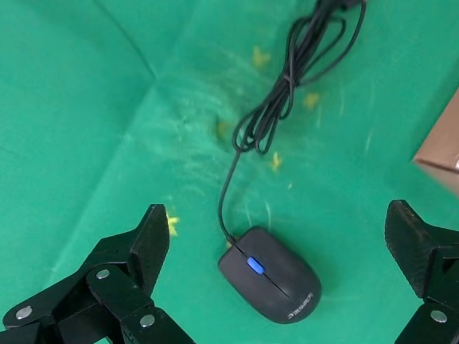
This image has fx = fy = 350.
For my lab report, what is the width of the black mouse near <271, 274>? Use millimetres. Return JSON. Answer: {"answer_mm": 63}
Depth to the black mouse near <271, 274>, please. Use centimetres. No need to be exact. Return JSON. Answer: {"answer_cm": 31}
